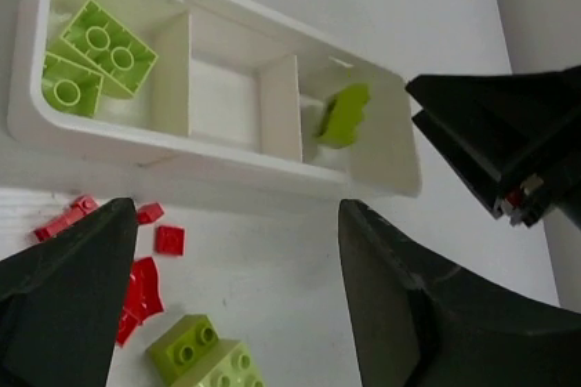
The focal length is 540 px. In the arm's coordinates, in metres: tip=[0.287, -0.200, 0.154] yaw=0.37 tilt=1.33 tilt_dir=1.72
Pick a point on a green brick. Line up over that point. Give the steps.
Green brick: pixel (207, 379)
Going straight down, the gripper lands at: (40, 270)
Offset right in the image ≈ 0.075 m
Offset up in the image ≈ -0.050 m
Image right, in the arm's axes = (cos(yaw), sin(yaw)) = (cos(0.37), sin(0.37)) = (0.932, 0.362)
Image up, in the arm's axes = (-sin(yaw), cos(yaw)) = (-0.362, 0.932)
Move = offset right * image right + offset up * image up = 0.075 * (0.932, 0.362) + (-0.050) * (-0.362, 0.932) = (0.088, -0.019) m
Goal = tip + move = (0.287, -0.200) + (0.088, -0.019) = (0.375, -0.219) m
Length of the move = sqrt(0.088^2 + (-0.019)^2) = 0.090 m
Lined up before the move (within 0.02 m)? 0.090 >= 0.02, so no
